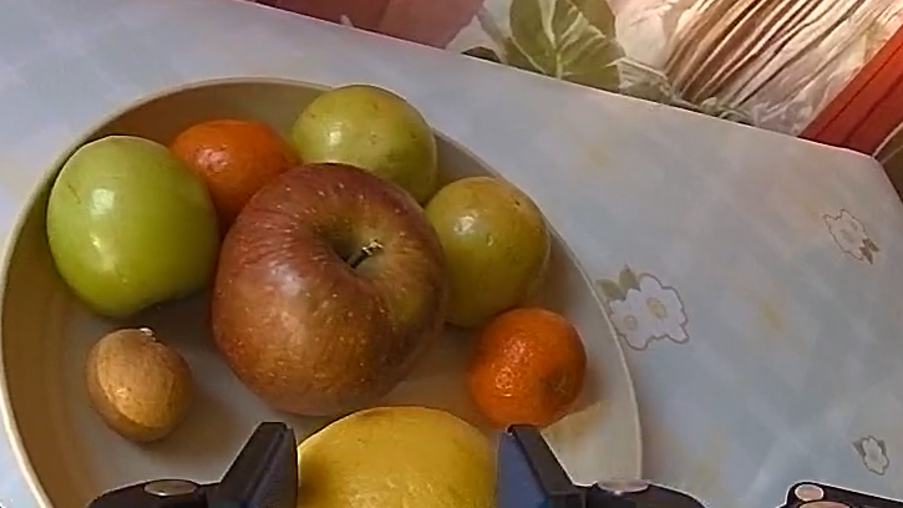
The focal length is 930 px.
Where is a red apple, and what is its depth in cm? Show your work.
Location: (331, 268)
Edges: (247, 387), (404, 191)
Span in pixels = √((404 - 247)² + (387 - 191)²) = 251 px
Physical span ≈ 6.4 cm
Depth = focal length · physical span / span in pixels = 930 · 6.4 / 251 = 23.7 cm
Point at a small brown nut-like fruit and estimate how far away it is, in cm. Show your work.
Location: (137, 381)
Edges: (92, 347), (180, 419)
Span in pixels = √((180 - 92)² + (419 - 347)²) = 114 px
Physical span ≈ 2.8 cm
Depth = focal length · physical span / span in pixels = 930 · 2.8 / 114 = 22.8 cm
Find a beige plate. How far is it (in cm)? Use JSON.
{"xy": [75, 460], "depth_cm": 21.2}
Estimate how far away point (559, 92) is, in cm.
43.4
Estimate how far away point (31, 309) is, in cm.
22.0
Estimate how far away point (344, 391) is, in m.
0.225
